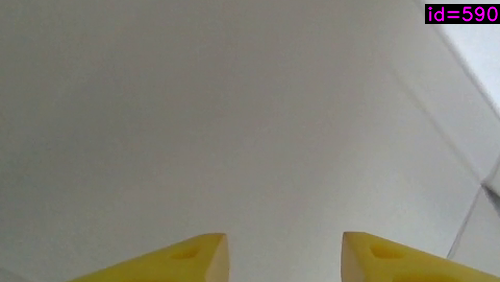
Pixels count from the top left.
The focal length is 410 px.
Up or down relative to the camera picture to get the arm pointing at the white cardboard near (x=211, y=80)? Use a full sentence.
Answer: To point straight at the white cardboard near (x=211, y=80), the robot's hand shifts in its camera picture up.
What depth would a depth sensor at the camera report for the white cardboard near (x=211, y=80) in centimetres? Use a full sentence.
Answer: The camera is separated from the white cardboard near (x=211, y=80) by 14.4cm.
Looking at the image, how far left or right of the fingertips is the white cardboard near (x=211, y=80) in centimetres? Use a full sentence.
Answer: Seen from the wrist camera, the white cardboard near (x=211, y=80) is offset from the fingertips by 2.5cm left.
